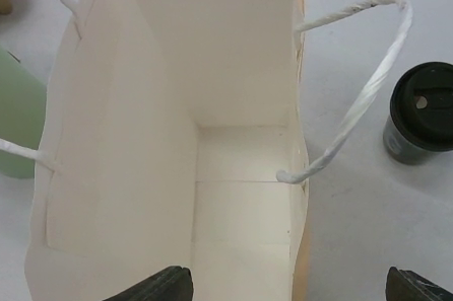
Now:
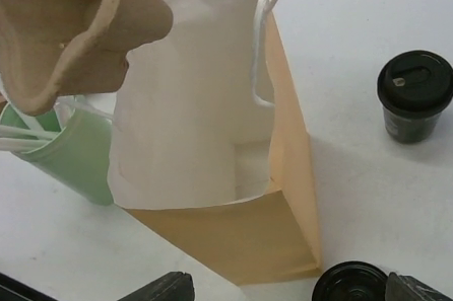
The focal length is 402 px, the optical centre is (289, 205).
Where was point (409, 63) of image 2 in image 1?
[437, 81]
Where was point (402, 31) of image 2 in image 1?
[417, 18]
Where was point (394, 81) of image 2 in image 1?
[415, 100]
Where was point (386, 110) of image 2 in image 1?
[393, 127]
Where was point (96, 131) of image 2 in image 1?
[11, 91]
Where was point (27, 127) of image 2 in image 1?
out of view
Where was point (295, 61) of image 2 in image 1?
hidden
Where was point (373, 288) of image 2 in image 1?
out of view
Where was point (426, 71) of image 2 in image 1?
out of view
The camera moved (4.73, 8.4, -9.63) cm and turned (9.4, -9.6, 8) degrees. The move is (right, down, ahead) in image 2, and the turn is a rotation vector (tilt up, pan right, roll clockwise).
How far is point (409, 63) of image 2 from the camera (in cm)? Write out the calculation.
Same point in image 1: (437, 81)
Lens distortion: small
Without the rotation = (437, 81) rotated by (-9.4, 9.6, -8) degrees = (495, 119)
Disparity in x = 495 - 409 = 86 px
Pixels from centre = 495 - 289 = 206 px
Depth = (focal length * move right - pixels from centre * move ahead) / disparity = (402 * 4.73 - 206 * (-9.63)) / 86 = (1901.46 - (-1983.78)) / 86 = 3885.24 / 86 = 45.2 cm
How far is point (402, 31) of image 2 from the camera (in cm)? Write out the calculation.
Same point in image 1: (417, 18)
Lens distortion: small
Without the rotation = (417, 18) rotated by (-9.4, 9.6, -8) degrees = (461, 64)
Disparity in x = 461 - 402 = 59 px
Pixels from centre = 461 - 289 = 172 px
Depth = (focal length * move right - pixels from centre * move ahead) / disparity = (402 * 4.73 - 172 * (-9.63)) / 59 = (1901.46 - (-1656.36)) / 59 = 3557.82 / 59 = 60.3 cm
